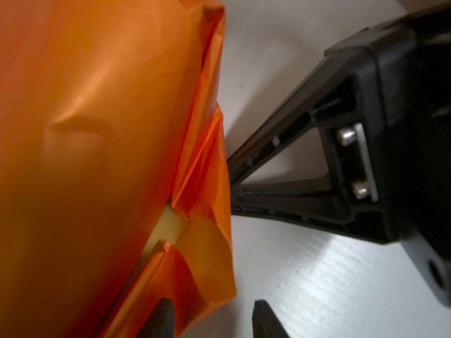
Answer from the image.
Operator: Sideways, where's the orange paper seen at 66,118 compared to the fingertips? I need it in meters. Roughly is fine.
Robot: left 0.04
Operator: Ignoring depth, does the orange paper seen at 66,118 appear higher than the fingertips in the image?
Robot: yes
